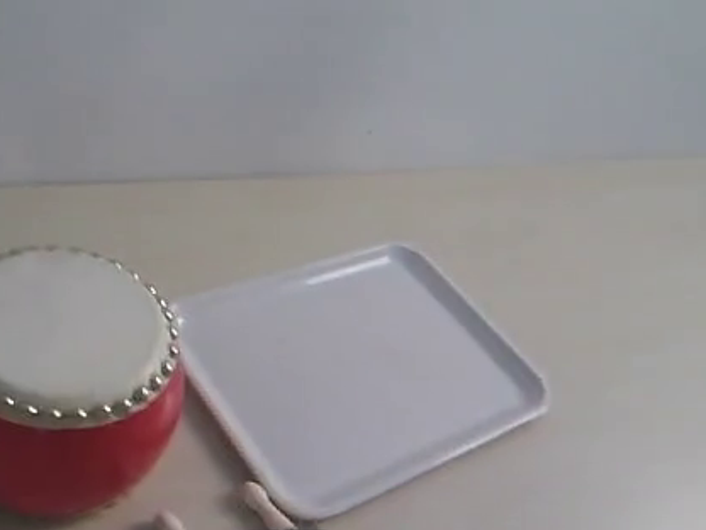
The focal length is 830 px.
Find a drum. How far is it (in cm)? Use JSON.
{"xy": [56, 383], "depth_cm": 40.5}
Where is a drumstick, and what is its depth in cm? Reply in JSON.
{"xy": [255, 496], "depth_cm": 50.8}
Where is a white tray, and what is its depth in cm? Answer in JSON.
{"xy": [350, 372], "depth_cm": 60.5}
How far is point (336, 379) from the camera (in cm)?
59.7
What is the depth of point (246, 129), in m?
0.695
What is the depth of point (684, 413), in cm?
67.0
